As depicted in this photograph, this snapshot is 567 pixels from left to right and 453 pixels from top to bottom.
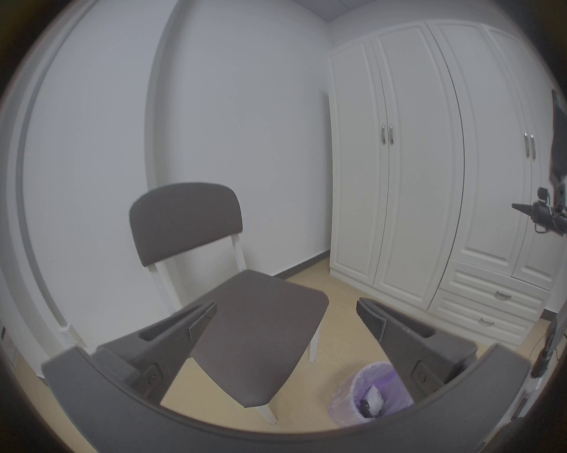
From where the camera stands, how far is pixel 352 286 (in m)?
1.095

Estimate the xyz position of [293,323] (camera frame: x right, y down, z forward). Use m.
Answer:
(0.029, 0.250, 0.364)

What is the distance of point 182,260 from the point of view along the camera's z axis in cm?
73.6

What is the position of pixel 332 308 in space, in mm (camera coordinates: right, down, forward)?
(326, 527, 906)

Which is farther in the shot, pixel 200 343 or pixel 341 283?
pixel 341 283

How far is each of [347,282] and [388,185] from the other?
0.794m

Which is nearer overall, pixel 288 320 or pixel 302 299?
pixel 288 320

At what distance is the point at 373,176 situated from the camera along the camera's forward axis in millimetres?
798

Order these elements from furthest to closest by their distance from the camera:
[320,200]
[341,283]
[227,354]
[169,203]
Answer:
[320,200]
[341,283]
[169,203]
[227,354]

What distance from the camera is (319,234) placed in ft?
4.540

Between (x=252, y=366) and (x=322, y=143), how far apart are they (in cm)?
143.7

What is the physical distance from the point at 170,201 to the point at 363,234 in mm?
1029

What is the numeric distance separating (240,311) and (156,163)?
29.63 inches

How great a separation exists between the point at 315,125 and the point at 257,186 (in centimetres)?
74.2

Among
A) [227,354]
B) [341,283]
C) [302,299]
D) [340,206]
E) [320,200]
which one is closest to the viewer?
[227,354]

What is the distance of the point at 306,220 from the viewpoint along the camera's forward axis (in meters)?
1.244

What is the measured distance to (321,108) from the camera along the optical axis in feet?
3.588

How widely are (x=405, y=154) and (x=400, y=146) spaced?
0.053 meters

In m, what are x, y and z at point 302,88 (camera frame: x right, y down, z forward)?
(0.159, -1.104, 0.942)

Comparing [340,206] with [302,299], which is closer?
[302,299]

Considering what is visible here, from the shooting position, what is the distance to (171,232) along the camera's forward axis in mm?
369

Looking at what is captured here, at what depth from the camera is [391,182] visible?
718 mm

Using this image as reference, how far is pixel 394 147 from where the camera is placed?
649 mm
